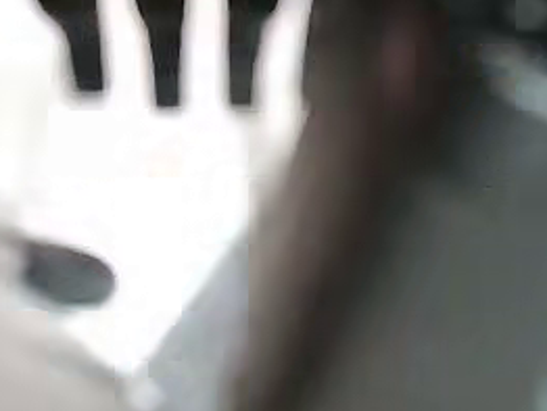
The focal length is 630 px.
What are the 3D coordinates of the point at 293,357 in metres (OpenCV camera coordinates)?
(0.002, 0.015, 0.064)

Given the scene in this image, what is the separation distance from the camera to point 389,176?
5.0cm

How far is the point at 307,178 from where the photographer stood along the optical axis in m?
0.06

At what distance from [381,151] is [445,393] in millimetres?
26

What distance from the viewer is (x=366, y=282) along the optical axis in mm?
54

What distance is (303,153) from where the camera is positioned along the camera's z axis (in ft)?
0.20

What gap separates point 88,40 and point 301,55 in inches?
3.71

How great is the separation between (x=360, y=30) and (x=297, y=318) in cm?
2.8

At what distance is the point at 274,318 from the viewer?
66mm

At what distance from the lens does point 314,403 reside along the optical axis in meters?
0.07

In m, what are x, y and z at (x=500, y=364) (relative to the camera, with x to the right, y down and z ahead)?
(0.020, 0.014, 0.060)

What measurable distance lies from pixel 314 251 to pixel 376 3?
0.077ft

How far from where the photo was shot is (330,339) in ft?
0.20

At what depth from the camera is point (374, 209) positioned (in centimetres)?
5.1

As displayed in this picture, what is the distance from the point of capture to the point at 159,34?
14.5 cm

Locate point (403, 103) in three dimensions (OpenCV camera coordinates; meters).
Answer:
(0.011, -0.008, 0.052)
